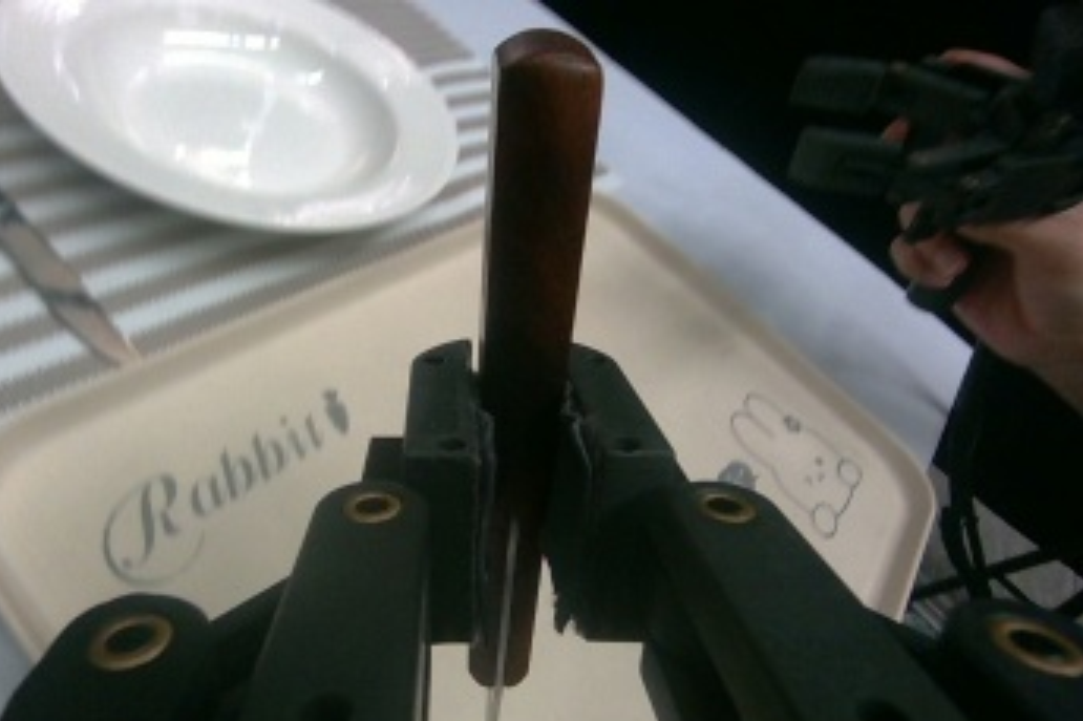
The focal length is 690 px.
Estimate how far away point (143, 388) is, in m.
0.238
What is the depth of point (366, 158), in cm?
35.7
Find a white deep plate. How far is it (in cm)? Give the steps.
Position in the image: (250, 108)
Edges: (26, 116), (448, 116)
Size in pixels = 448 - 26 = 422 px
Actual size ≈ 20.1 cm
Distance = focal length × actual size / size in pixels = 690 × 20.1 / 422 = 32.9 cm
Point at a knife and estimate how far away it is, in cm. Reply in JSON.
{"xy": [51, 275], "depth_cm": 25.5}
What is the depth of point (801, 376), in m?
0.400
